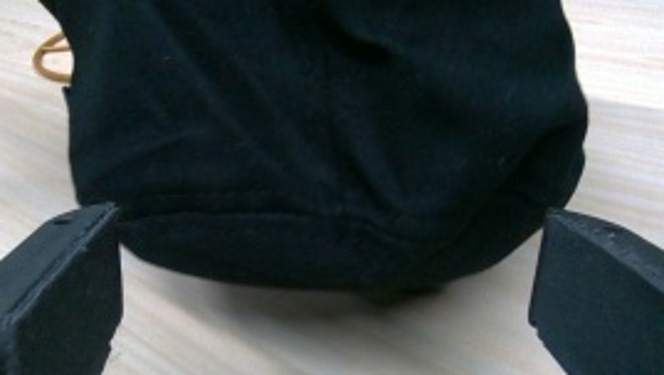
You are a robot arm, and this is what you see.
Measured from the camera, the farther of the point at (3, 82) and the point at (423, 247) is the point at (3, 82).
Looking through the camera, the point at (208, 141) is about 14.8 centimetres away.
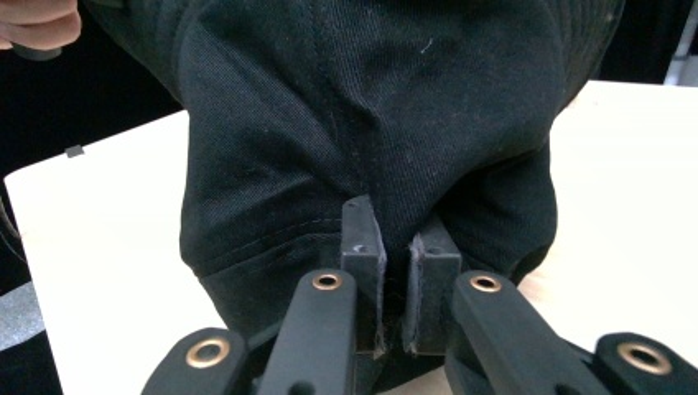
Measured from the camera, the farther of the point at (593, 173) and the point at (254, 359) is the point at (593, 173).
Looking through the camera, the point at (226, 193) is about 10.9 centimetres away.
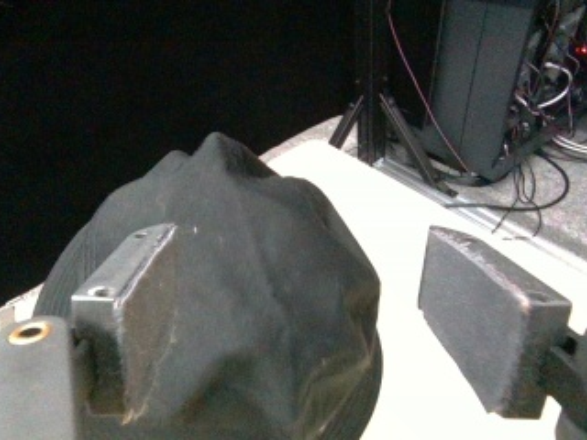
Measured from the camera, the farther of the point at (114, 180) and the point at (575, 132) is the point at (575, 132).
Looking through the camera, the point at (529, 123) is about 147.6 centimetres away.
